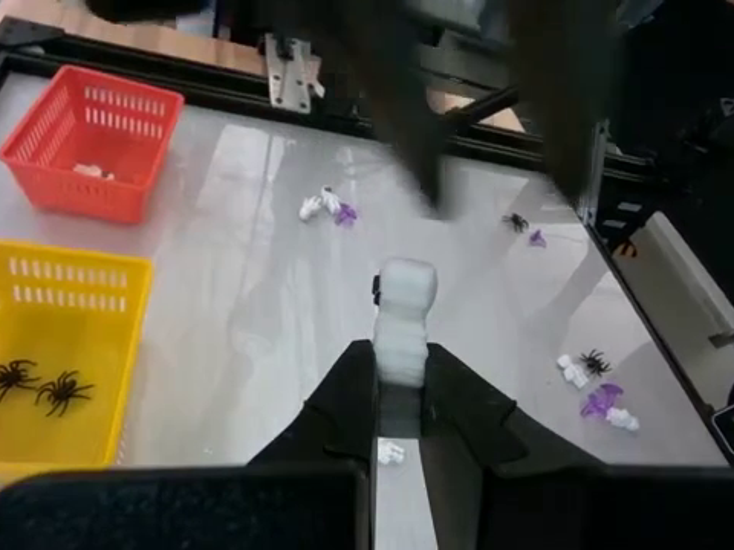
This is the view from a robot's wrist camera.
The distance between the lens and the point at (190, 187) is 495 millimeters.
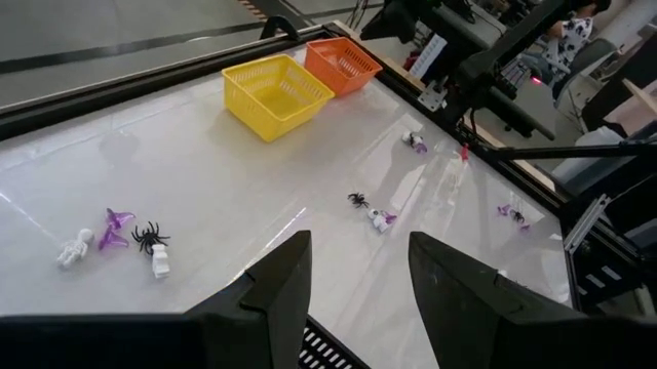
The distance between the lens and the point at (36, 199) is 296 millimeters.
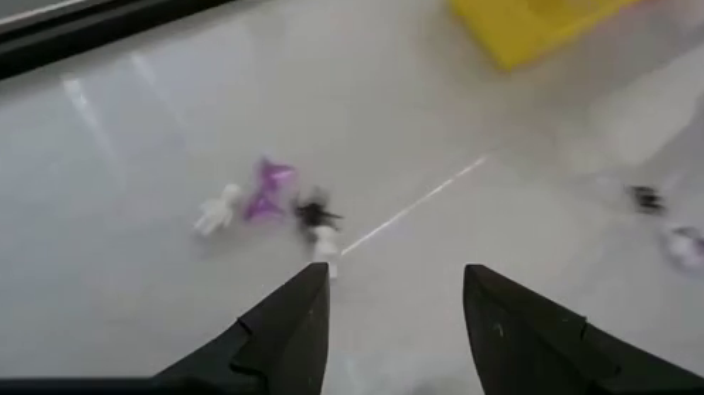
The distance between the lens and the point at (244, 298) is 256 millimeters.
